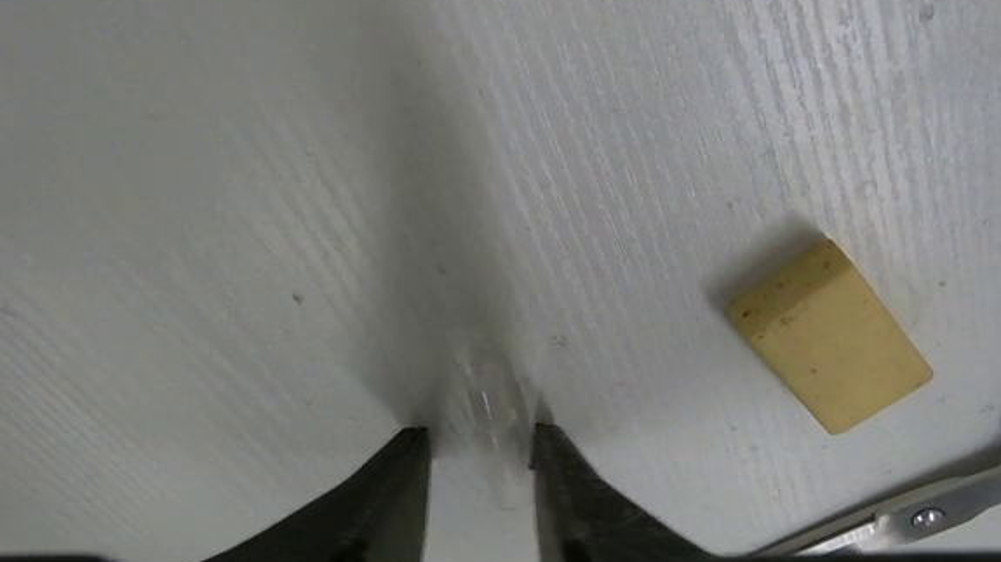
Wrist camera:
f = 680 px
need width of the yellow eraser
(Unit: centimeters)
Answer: around 2.1 cm
